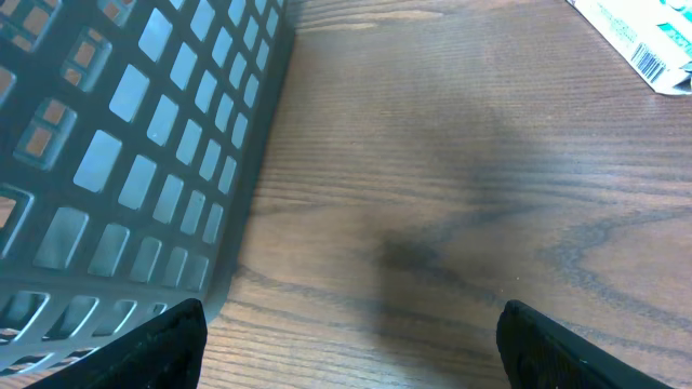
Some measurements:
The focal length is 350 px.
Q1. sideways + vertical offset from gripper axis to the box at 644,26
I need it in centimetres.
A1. 19.3 cm right, 7.1 cm up

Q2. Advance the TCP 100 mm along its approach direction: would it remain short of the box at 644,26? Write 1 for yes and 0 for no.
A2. 1

